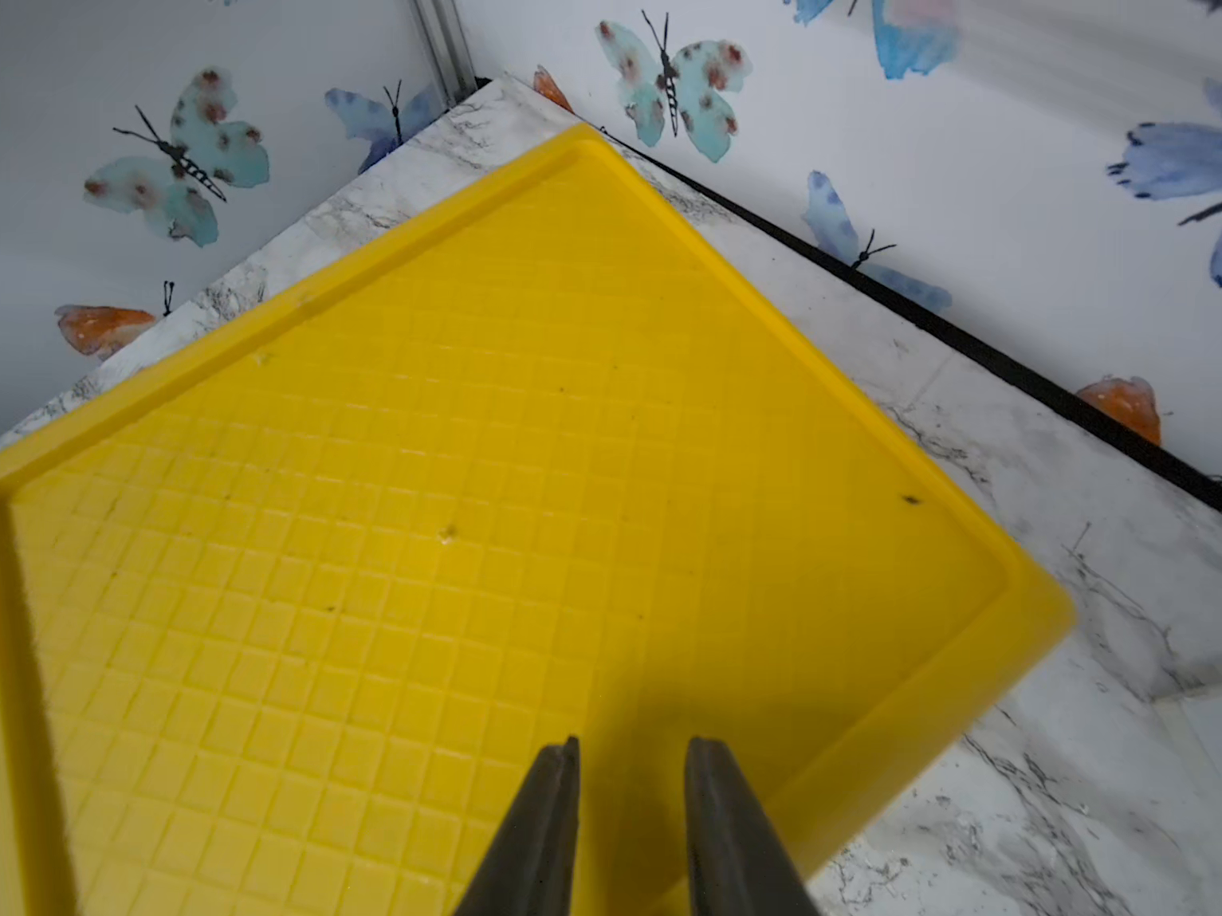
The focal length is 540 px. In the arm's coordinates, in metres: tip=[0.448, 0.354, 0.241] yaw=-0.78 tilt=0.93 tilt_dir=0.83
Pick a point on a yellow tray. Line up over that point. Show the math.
Yellow tray: at (509, 500)
Going straight down, the gripper lands at: (622, 779)
Gap right in the picture ≈ -0.027 m
Gap up in the picture ≈ 0.055 m
Picture right, in the arm's axes = (cos(yaw), sin(yaw)) = (cos(-0.78), sin(-0.78)) = (0.711, -0.703)
Picture up, in the arm's axes = (-sin(yaw), cos(yaw)) = (0.703, 0.711)
Move = gap right × picture right + gap up × picture up = -0.027 × (0.711, -0.703) + 0.055 × (0.703, 0.711) = (0.019, 0.058) m
New position = tip + move = (0.448, 0.354) + (0.019, 0.058) = (0.467, 0.412) m
Distance to move = √(0.019² + 0.058²) = 0.061 m
Lined up before the move (within 0.02 m)? 0.061 ≥ 0.02, so no
